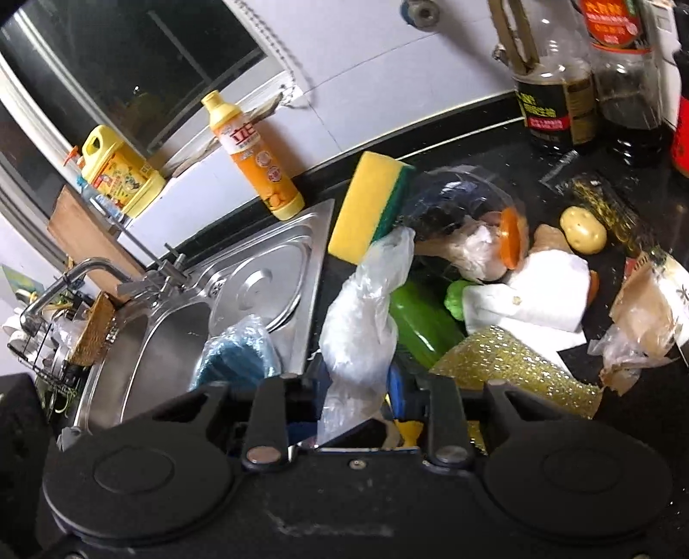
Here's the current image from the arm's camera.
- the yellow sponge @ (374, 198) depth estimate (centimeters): 19.0
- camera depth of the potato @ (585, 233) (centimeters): 21.1
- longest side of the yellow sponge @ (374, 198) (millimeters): 72
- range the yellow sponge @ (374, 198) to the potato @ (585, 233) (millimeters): 177
